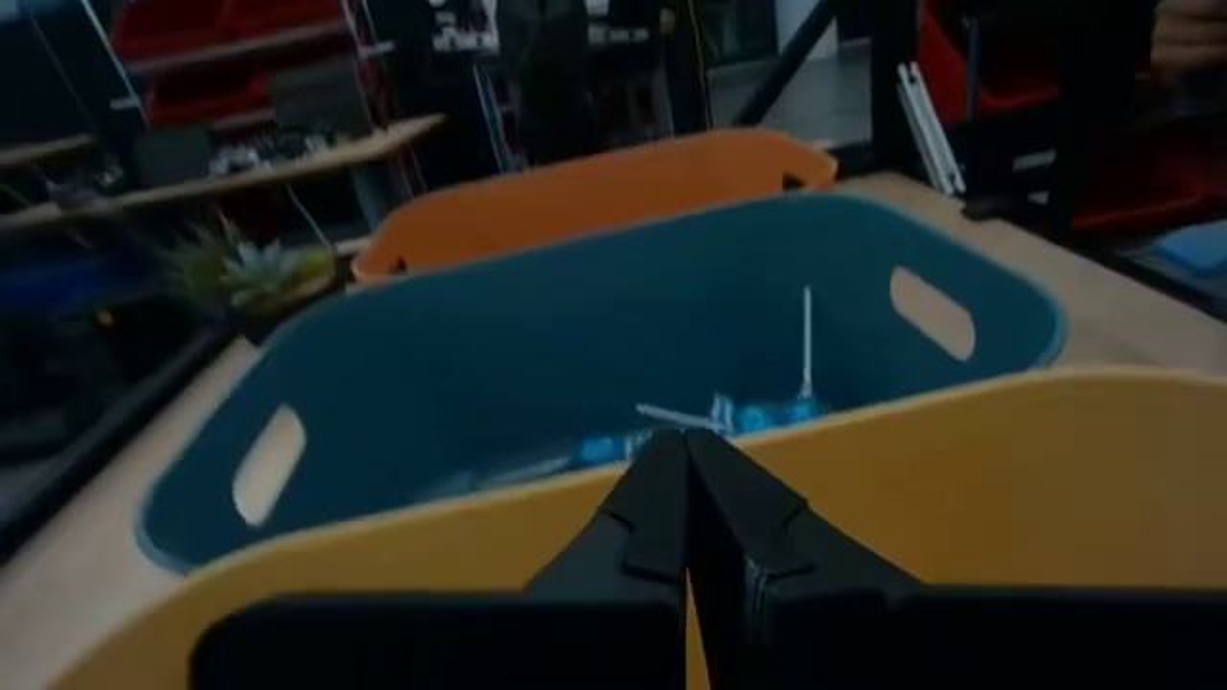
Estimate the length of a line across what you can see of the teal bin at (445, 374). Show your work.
True span ≈ 28.1 cm
Edges: (186, 449), (988, 259)
Span in pixels = √((988 − 186)² + (449 − 259)²) = 824 px
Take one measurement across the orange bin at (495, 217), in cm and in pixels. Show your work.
True span ≈ 28.8 cm
Edges: (373, 242), (817, 149)
Span in pixels = √((817 − 373)² + (242 − 149)²) = 454 px
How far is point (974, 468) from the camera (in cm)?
15.8
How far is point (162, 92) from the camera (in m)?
3.141
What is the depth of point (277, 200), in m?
2.683
